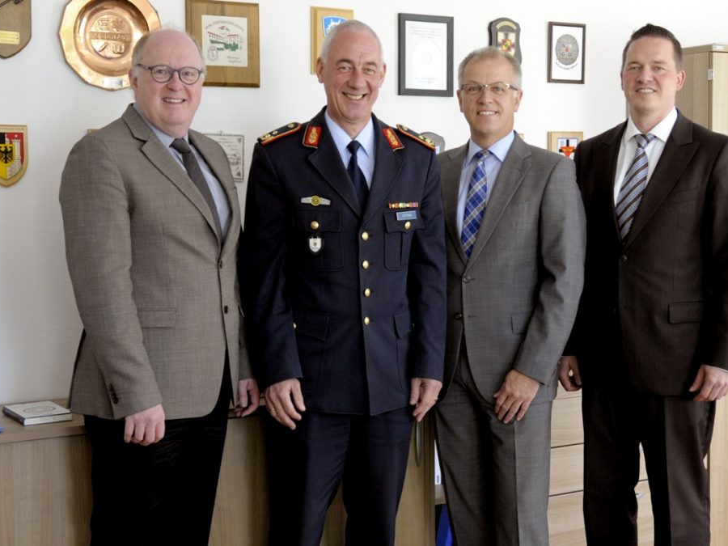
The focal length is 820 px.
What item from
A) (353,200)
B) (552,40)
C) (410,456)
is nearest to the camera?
(353,200)

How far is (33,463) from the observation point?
2.14m

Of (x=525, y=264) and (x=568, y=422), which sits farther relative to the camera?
(x=568, y=422)

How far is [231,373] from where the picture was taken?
2.05m

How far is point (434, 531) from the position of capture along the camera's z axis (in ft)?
8.55

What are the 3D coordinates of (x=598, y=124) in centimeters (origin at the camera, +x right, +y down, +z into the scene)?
(95, -60, 331)

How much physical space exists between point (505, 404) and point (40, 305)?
1.43 m

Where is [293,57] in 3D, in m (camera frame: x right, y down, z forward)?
(-0.24, -0.73, 2.80)

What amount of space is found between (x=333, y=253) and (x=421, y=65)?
123 centimetres

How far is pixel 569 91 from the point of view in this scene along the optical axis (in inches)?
128

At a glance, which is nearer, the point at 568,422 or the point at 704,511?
the point at 704,511

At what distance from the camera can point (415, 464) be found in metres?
2.54

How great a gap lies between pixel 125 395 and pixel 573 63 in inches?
88.0

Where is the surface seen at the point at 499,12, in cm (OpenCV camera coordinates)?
(51, -99, 310)

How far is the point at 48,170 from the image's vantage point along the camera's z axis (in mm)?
2493

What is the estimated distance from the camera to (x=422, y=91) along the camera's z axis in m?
3.00

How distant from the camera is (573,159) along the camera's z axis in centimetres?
249

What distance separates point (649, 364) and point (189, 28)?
1.74 meters

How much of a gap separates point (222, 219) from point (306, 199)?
23cm

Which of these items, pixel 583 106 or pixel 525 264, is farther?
pixel 583 106

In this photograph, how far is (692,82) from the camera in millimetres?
3047

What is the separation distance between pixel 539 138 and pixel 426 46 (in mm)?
600

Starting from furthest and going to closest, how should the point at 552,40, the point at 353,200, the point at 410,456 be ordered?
the point at 552,40, the point at 410,456, the point at 353,200
